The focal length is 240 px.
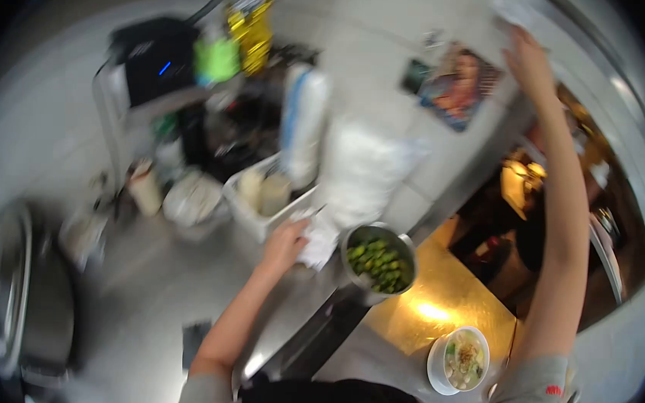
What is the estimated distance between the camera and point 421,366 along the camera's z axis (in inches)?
17.93

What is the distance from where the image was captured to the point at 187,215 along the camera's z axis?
0.533 m

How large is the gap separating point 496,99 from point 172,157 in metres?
0.862

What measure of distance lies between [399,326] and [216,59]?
725 mm

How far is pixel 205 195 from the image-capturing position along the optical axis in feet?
1.931

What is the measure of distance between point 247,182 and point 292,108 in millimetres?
203

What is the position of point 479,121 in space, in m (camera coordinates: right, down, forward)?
(0.316, -0.169, 0.378)

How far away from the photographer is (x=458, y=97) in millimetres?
384

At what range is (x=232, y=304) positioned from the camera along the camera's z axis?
34.2cm

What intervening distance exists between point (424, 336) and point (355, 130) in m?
0.547

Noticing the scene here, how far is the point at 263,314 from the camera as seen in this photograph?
19.79 inches

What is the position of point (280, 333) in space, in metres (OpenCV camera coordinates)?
(-0.097, 0.303, 0.473)

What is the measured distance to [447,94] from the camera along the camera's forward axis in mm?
398

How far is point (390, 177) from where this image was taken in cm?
50.4

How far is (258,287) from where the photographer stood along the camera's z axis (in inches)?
14.34

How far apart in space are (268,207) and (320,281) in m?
0.260

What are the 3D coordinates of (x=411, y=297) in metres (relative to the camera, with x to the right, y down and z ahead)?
(0.264, 0.280, 0.616)
